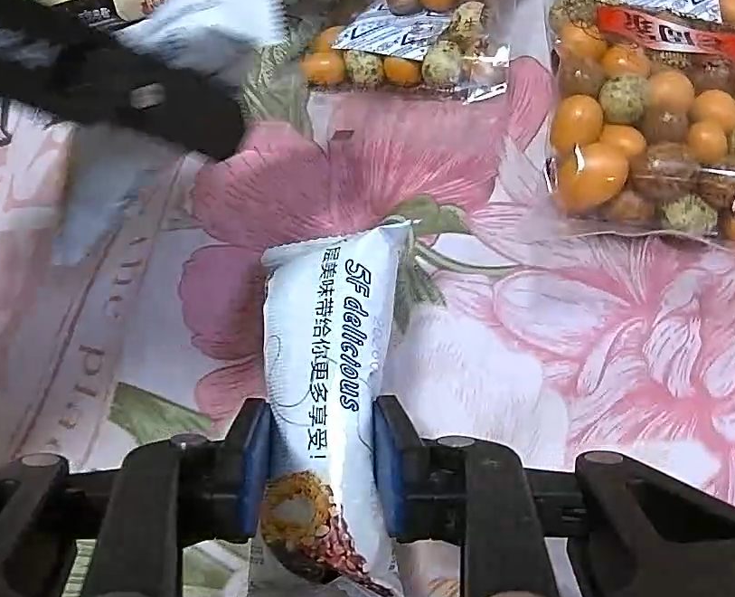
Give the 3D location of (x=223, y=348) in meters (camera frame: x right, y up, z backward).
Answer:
(-0.044, -0.016, -0.207)

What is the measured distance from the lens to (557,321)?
19.1 centimetres

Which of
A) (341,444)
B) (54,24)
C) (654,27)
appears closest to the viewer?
(54,24)

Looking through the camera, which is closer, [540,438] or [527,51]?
[540,438]

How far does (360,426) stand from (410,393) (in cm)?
5.5

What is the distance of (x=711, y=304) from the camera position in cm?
18.0

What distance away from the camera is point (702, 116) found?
180 mm

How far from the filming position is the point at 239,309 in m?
0.21

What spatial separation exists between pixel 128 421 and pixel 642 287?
0.16m

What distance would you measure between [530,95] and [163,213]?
0.14 m

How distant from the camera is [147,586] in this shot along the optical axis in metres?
0.06

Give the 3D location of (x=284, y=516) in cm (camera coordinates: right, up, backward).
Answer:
(-1.6, -4.4, -13.2)

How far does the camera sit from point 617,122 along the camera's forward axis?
0.603 ft

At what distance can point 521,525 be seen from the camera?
78mm

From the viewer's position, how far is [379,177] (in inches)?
8.89

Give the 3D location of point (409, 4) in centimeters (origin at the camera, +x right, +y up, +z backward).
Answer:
(1.8, 11.1, -24.1)

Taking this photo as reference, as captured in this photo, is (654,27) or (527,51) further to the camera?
(527,51)

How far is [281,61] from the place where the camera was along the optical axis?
261 millimetres

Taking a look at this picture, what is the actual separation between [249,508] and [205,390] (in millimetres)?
107

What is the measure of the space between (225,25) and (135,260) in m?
0.12

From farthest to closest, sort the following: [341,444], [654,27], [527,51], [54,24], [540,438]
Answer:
[527,51] > [654,27] > [540,438] > [341,444] > [54,24]

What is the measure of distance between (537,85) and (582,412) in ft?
0.40

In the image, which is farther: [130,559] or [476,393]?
[476,393]
